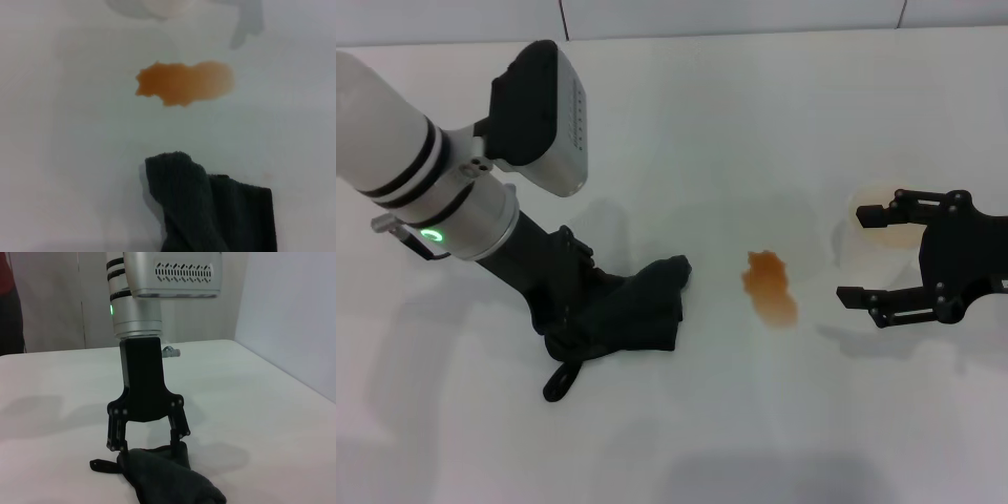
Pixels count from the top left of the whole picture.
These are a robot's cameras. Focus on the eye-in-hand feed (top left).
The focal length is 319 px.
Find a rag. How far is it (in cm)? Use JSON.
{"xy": [209, 210], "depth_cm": 19.6}
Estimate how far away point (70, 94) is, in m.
0.26
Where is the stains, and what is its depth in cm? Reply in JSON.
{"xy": [183, 83], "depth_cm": 26.4}
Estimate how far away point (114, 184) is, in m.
0.23
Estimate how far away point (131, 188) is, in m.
0.23
